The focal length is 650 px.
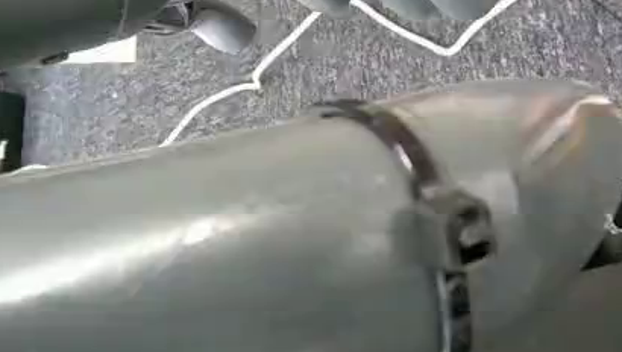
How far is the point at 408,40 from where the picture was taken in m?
0.72

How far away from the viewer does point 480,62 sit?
25.94 inches

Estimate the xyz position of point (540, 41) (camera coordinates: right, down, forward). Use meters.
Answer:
(0.222, -0.129, 0.616)

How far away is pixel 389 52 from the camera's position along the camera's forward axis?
2.441ft

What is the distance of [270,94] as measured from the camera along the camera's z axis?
873 mm

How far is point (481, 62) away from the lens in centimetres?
65.7

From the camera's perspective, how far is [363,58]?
0.77 meters

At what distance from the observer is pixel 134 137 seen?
42.65 inches

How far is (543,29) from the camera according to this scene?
0.62 meters

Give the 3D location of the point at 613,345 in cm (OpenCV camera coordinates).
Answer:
(5.5, 3.1, 11.7)

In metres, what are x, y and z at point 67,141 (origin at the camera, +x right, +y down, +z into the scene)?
(-0.458, -0.065, 1.242)

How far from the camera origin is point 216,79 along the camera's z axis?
960 millimetres
